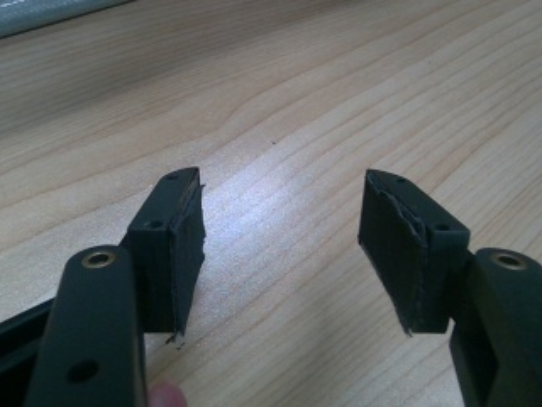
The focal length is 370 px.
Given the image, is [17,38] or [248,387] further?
[17,38]

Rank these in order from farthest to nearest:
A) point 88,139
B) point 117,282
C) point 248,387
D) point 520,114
1. point 520,114
2. point 88,139
3. point 248,387
4. point 117,282

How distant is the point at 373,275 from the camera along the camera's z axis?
13.1 centimetres

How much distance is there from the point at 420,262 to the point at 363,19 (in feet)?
0.533

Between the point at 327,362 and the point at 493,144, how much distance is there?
131 mm

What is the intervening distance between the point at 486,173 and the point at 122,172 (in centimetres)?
15.3

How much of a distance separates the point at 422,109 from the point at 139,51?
0.130 meters

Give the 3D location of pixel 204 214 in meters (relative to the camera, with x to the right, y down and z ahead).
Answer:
(-0.023, 0.004, 0.127)

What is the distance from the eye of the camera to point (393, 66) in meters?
0.183

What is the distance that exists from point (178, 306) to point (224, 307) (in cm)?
3.6

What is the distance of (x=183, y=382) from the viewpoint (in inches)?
4.07

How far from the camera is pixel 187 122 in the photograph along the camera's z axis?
0.141 meters

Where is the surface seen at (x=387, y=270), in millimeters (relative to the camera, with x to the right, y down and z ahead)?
(28, 16, 90)

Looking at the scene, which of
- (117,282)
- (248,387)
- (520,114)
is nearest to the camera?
(117,282)

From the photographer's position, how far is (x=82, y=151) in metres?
0.126

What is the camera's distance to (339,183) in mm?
145

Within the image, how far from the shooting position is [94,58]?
0.474 ft

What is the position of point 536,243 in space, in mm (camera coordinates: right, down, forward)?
(110, 17, 155)

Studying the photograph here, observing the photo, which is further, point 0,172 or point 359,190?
point 359,190

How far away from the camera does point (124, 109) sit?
0.138 metres

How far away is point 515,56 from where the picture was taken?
211 mm

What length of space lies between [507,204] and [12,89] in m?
0.203
